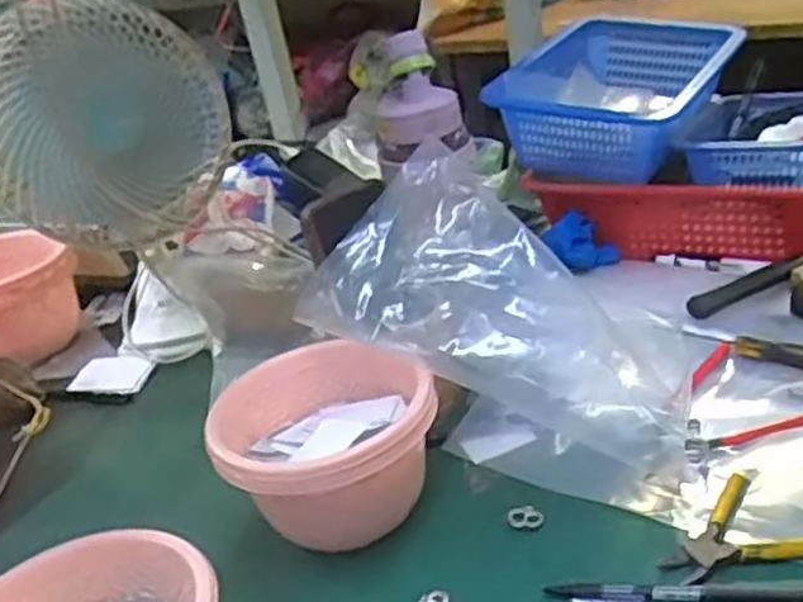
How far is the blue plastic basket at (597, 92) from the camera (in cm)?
91.7
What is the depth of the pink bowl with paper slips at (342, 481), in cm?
61.1
